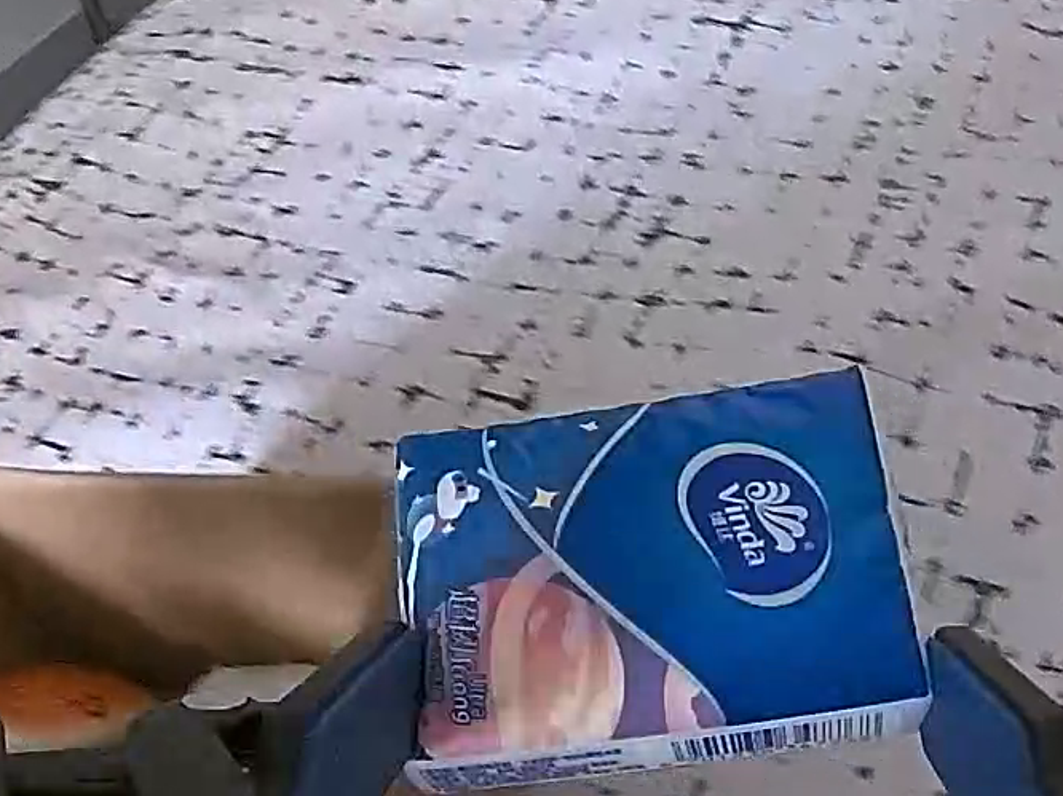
the blue Vinda tissue pack, width
(in millimeters) No need to be exact. 56 millimeters
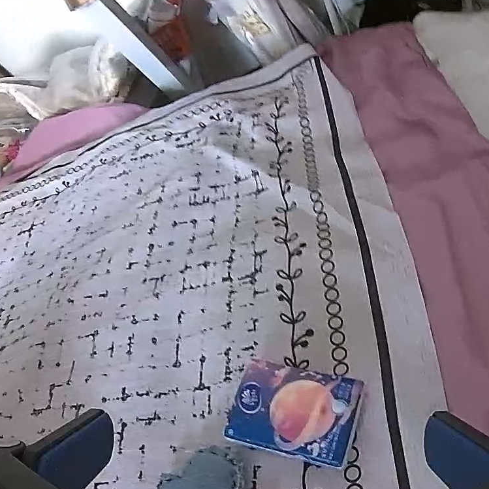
the box at (290, 412), width
(in millimeters) No need to be exact. 51 millimeters
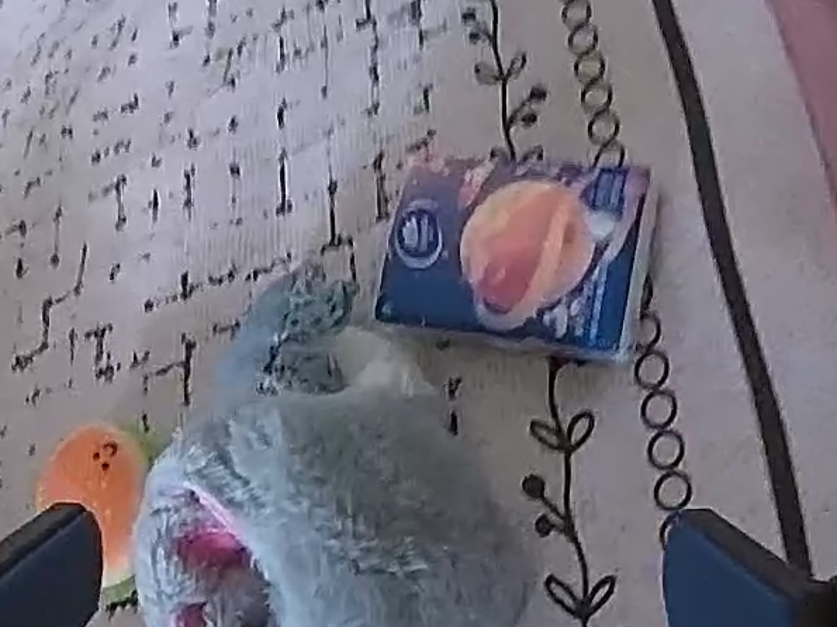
the small blue packet, width
(in millimeters) No need to be exact. 50 millimeters
